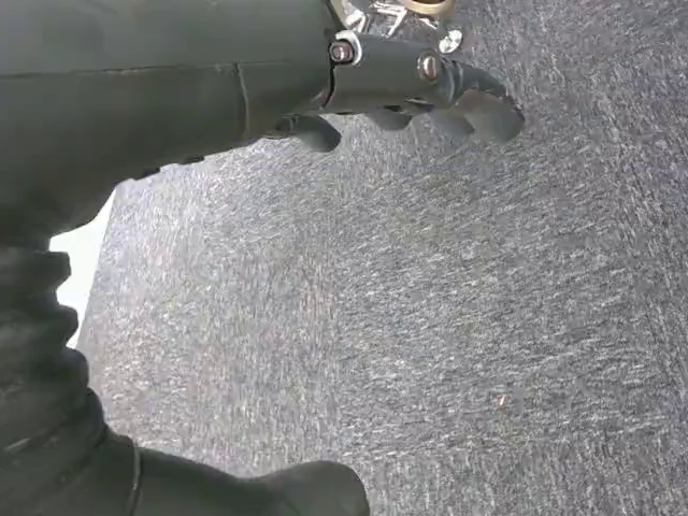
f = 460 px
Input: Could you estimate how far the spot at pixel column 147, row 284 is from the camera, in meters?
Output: ~1.148 meters.
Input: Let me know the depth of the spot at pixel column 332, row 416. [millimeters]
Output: ~692 millimeters.
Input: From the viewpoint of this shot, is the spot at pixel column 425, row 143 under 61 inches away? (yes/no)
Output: Yes.
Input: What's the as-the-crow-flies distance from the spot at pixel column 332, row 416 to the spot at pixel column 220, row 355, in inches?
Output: ~11.9 inches.
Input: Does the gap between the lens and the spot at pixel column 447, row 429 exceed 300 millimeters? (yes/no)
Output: Yes.
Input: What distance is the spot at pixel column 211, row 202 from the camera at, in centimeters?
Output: ~107.2 centimeters.
